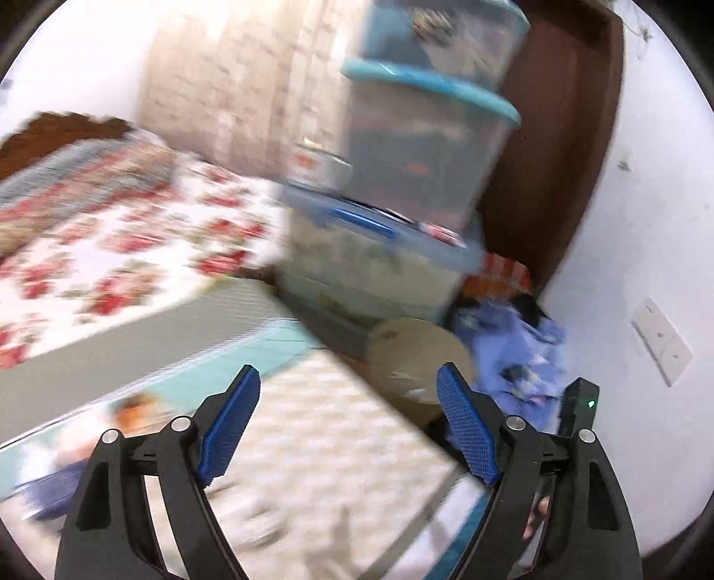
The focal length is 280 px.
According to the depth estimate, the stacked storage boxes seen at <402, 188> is 512 millimetres from the camera.
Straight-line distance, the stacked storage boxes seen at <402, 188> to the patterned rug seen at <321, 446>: 478 millimetres.
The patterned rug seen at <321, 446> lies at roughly 299 millimetres from the camera.
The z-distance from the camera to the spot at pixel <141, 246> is 664 millimetres.
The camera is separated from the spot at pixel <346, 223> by 486 millimetres.
